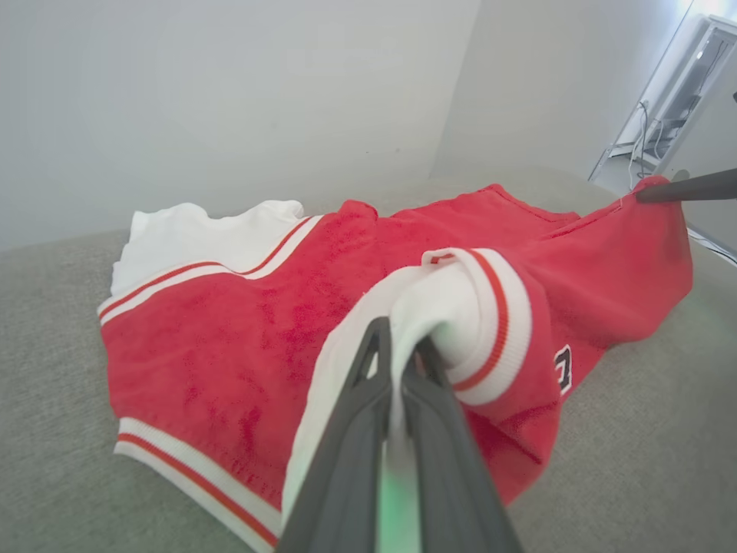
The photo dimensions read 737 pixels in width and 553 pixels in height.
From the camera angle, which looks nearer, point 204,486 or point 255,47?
point 204,486

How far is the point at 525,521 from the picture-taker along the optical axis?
0.16 m

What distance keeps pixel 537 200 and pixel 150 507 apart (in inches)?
18.34

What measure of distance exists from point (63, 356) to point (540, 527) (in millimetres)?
246

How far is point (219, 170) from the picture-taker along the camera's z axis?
0.49m

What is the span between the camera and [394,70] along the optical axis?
553mm

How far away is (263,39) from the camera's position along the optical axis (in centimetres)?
42.9

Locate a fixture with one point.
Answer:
(648, 123)

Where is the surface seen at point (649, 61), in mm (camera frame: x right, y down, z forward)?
(839, -646, 1045)

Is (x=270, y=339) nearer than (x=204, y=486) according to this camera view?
No

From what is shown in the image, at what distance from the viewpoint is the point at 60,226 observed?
41.9cm

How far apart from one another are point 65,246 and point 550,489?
1.088 feet

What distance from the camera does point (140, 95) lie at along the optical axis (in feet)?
1.30

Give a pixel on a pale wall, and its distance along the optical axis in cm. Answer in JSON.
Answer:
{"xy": [181, 99], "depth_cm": 42.0}

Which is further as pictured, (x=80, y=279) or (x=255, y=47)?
(x=255, y=47)

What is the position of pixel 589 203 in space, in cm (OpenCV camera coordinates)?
(29.9, -9.9, 48.5)

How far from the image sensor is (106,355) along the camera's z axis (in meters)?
0.20

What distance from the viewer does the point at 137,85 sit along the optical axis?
15.28 inches

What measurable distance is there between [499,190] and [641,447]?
0.989 feet
